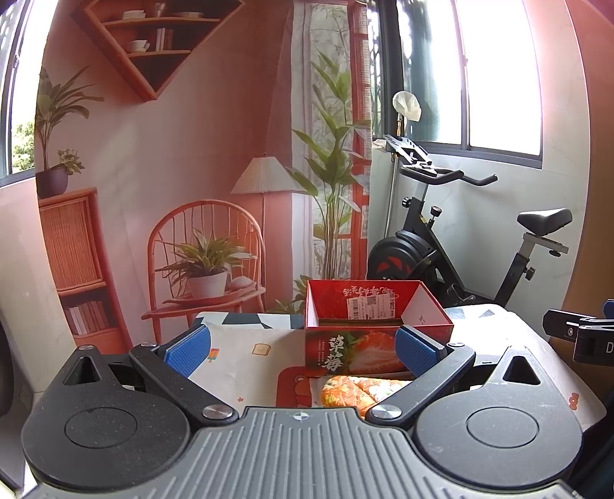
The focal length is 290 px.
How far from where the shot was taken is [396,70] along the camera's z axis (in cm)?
157.9

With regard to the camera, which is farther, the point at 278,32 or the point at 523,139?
the point at 523,139

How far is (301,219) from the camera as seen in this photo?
1.066 meters

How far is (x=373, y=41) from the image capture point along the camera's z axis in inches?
62.00

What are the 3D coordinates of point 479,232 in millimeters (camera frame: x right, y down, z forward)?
(920, -141, 1277)

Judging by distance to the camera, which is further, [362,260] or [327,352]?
[362,260]

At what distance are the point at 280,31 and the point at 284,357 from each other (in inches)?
41.08

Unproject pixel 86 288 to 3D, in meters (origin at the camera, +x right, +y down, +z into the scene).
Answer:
(-0.670, 0.091, 0.708)

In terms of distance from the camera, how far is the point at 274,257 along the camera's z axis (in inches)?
41.70

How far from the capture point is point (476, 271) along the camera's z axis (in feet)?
4.329

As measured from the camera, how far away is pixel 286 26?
30.71 inches

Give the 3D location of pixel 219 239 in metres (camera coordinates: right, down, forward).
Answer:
(-0.272, -0.065, 0.925)

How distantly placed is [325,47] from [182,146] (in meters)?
0.670

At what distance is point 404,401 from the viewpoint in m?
0.064

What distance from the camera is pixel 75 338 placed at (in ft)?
2.344

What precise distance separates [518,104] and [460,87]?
37.8 cm

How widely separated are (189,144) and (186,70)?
0.247 metres

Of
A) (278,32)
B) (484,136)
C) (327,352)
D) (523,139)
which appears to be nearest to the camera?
(327,352)

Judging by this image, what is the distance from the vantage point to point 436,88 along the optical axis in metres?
1.450

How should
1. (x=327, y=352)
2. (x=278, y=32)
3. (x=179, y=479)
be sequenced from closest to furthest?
(x=179, y=479) < (x=327, y=352) < (x=278, y=32)

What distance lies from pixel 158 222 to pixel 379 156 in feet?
4.285

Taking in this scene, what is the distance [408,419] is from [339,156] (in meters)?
1.108

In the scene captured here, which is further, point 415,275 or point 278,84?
point 415,275
